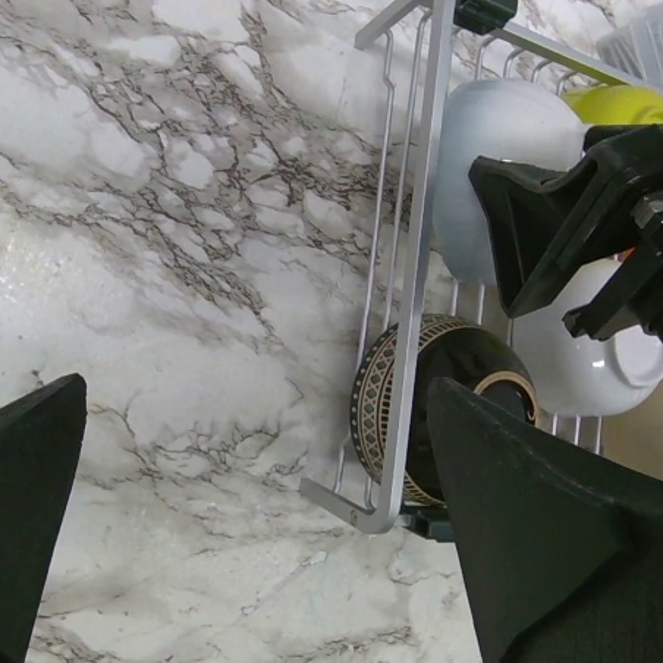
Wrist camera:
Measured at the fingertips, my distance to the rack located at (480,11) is twenty-eight centimetres.
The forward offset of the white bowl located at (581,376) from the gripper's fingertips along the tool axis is eleven centimetres.
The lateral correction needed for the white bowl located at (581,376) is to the right.
